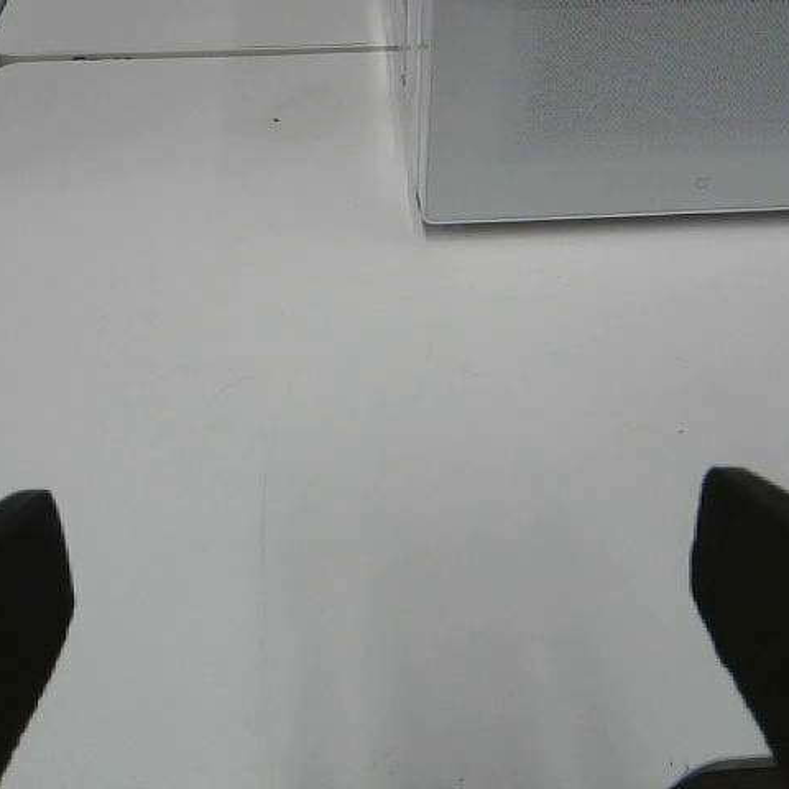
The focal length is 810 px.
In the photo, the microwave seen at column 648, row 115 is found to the right of the gripper.
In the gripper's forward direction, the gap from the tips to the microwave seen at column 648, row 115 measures 16.2 inches.
